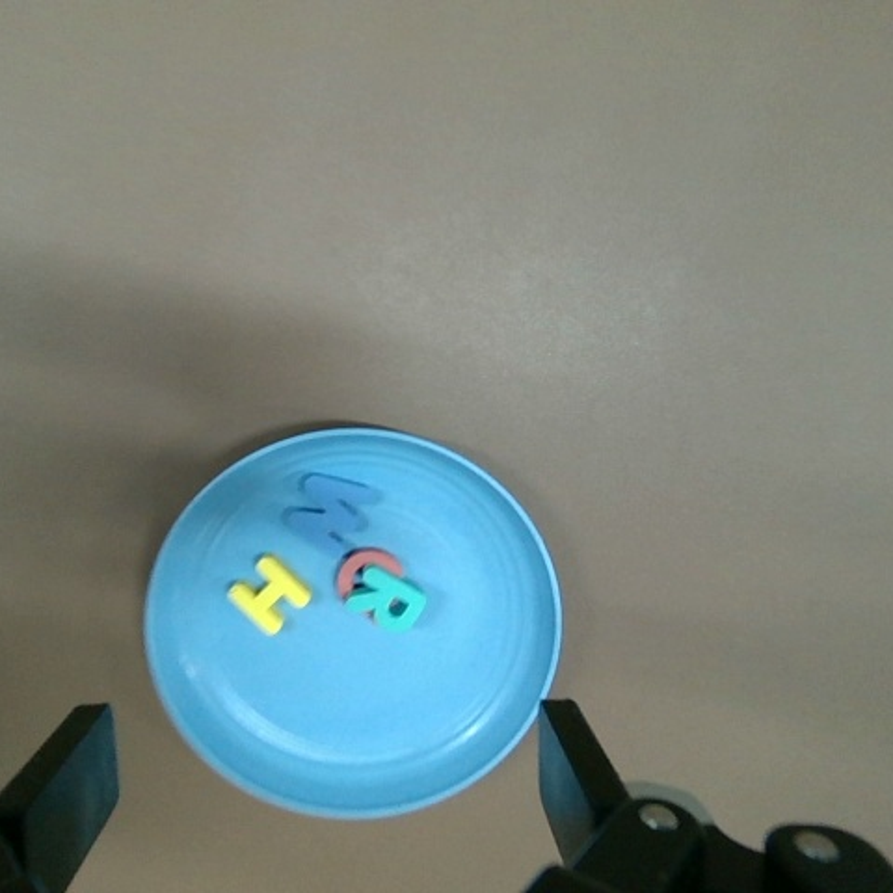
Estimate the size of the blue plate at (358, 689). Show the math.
True span ≈ 19.7 cm
Opposite edges: (146, 623), (560, 623)
Apparent span = 560 - 146 = 414 px
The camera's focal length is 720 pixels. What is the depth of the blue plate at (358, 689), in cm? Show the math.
Distance from the camera = focal length × true span / apparent span = 720 × 19.7 / 414 = 34.3 cm
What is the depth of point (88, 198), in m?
0.33
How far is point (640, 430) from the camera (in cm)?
35.3
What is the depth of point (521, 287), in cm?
34.0
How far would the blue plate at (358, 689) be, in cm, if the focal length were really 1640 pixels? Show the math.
Distance from the camera = focal length × true span / apparent span = 1640 × 19.7 / 414 = 78.0 cm
